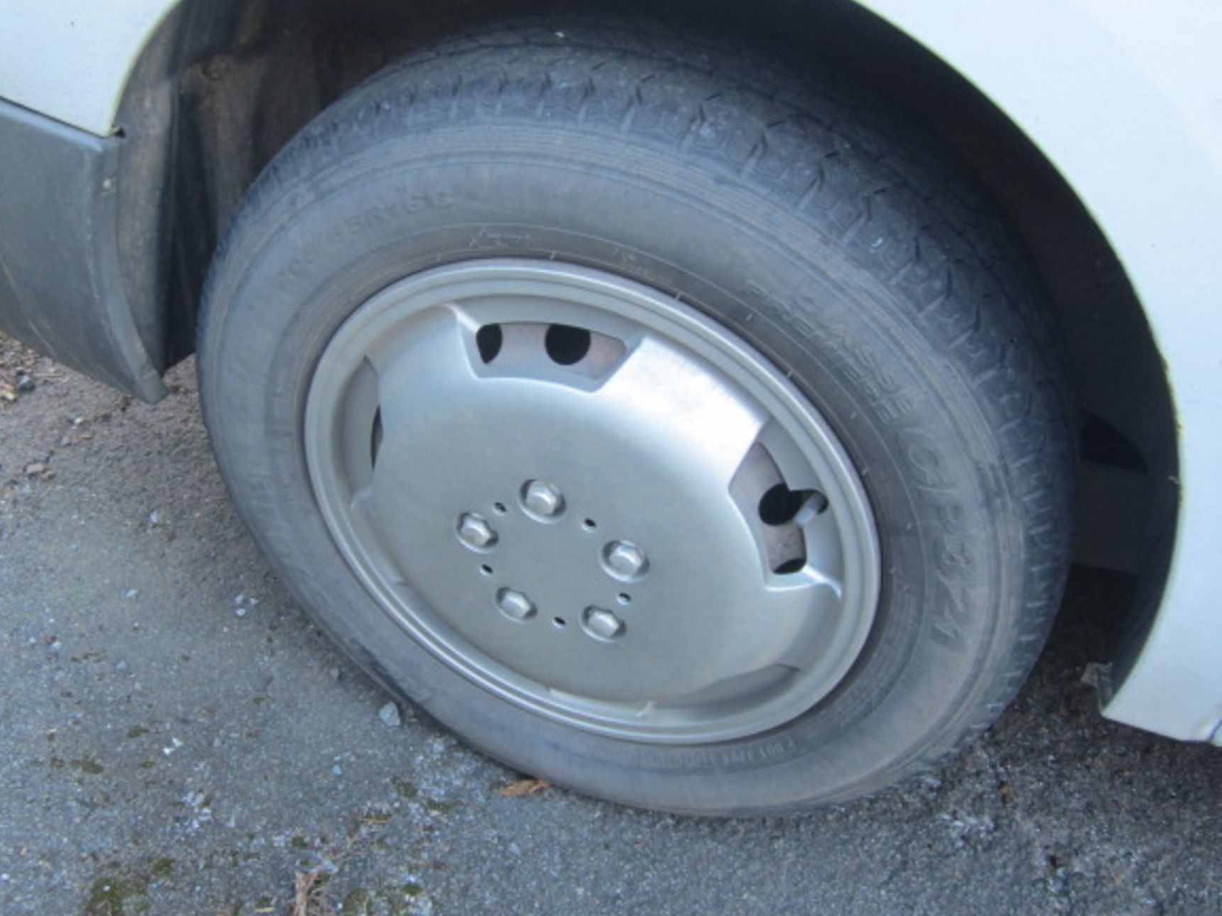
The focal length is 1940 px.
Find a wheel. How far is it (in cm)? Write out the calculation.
Position in the image: (647, 416)
Endpoints: (247, 198), (1040, 633)
Size in pixels = √((1040 - 247)² + (633 - 198)²) = 904 px
Real size ≈ 60.0 cm
Distance = focal length · real size / size in pixels = 1940 · 60.0 / 904 = 128.8 cm
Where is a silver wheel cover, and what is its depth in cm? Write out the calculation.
Position in the image: (593, 500)
Endpoints: (328, 349), (857, 655)
Size in pixels = √((857 - 328)² + (655 - 349)²) = 611 px
Real size ≈ 41.9 cm
Distance = focal length · real size / size in pixels = 1940 · 41.9 / 611 = 133.0 cm
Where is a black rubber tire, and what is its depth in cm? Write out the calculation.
Position in the image: (735, 251)
Endpoints: (294, 143), (1061, 577)
Size in pixels = √((1061 - 294)² + (577 - 143)²) = 881 px
Real size ≈ 56.3 cm
Distance = focal length · real size / size in pixels = 1940 · 56.3 / 881 = 124.0 cm
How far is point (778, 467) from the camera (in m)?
1.276
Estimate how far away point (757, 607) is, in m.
1.312
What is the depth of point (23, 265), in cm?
140.8
